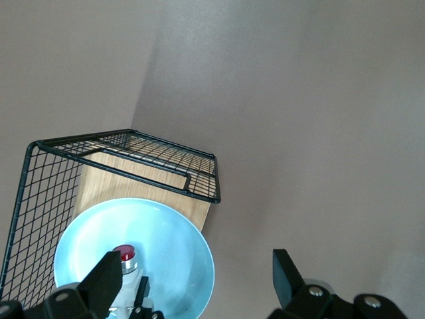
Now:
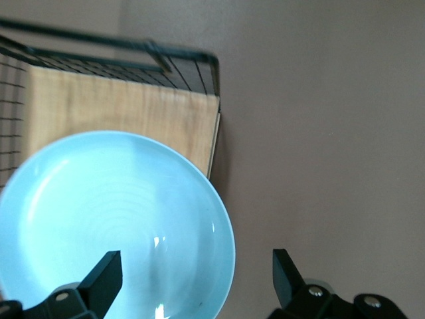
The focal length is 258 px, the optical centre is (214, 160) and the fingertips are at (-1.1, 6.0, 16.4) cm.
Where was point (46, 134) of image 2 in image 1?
[93, 195]
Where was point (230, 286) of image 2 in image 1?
[210, 297]
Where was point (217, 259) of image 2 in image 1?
[202, 281]
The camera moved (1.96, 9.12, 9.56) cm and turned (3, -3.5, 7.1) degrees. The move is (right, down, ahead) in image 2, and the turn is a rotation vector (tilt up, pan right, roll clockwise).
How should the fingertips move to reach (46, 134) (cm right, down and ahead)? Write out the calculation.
Match in image 1: (93, 195)
Lens distortion: small
Corrected for the turn = (93, 195) rotated by (-3, 3.5, -7.1) degrees = (117, 221)
Disparity in y = 221 - 134 = 87 px
Pixels from centre = 221 - 160 = 61 px
Depth = (focal length * move down - pixels from centre * move ahead) / disparity = (258 * 9.12 - 61 * 9.56) / 87 = (2352.96 - 583.16) / 87 = 1769.8 / 87 = 20.3 cm
Right of the camera = (x - centre x) * depth / focal length = (46 - 214) * 20.3 / 258 = -13.2 cm
Down from the camera = (y - centre y) * depth / focal length = (134 - 160) * 20.3 / 258 = -2.0 cm
From the fingertips = (right, down, depth) - fingertips = (-13.2, -2.0, 20.3) - (-1.1, 6.0, 16.4) = (-12.1, -8.0, 3.9) cm
Between the fingers? no
